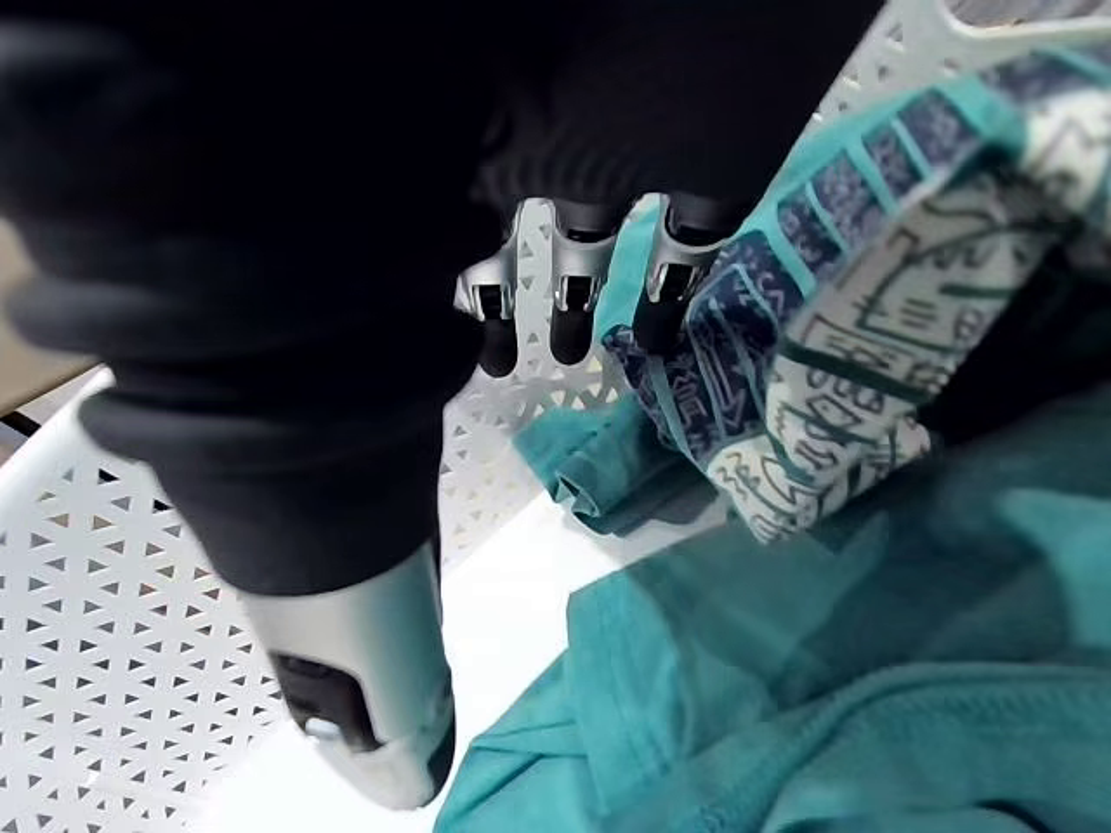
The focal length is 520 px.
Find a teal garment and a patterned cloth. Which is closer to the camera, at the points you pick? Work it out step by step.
Teal garment: at (611, 495), depth: about 21.0 cm
Patterned cloth: at (905, 224), depth: about 10.4 cm
Comparison: 10.4 < 21.0
Closer to the camera: patterned cloth
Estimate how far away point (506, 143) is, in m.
0.06
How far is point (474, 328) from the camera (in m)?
0.06
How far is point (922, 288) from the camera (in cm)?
10.8
